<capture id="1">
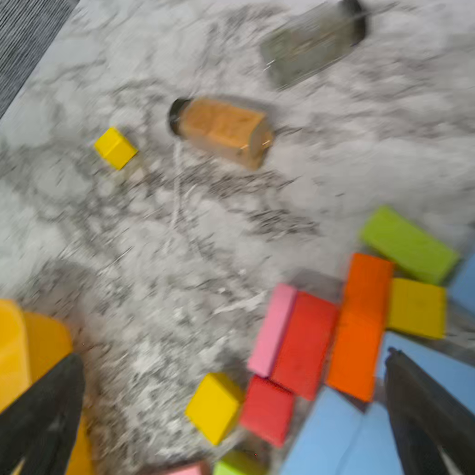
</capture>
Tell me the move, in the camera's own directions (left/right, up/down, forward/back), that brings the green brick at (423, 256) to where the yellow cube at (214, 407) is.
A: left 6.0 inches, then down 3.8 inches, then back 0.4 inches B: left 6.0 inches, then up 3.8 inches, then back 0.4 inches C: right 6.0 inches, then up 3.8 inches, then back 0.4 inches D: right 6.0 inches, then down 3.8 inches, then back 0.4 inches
A
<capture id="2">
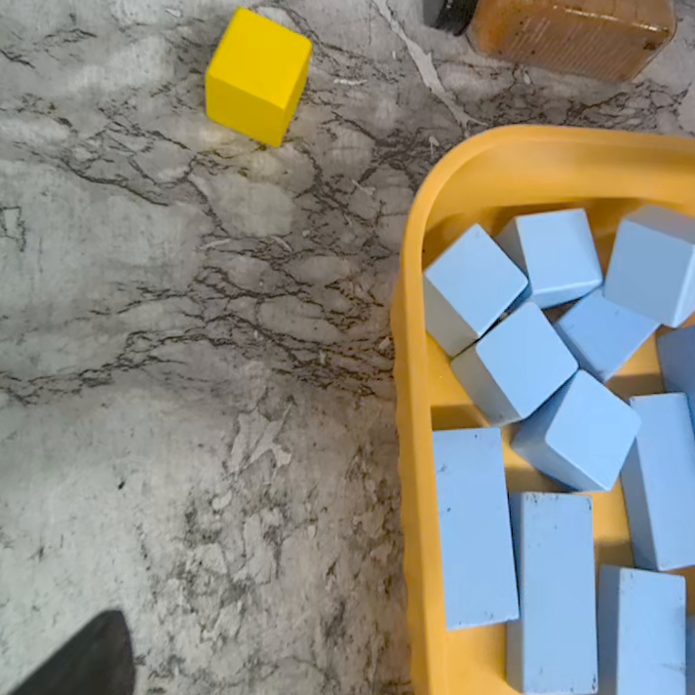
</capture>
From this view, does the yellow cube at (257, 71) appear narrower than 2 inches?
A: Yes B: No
A
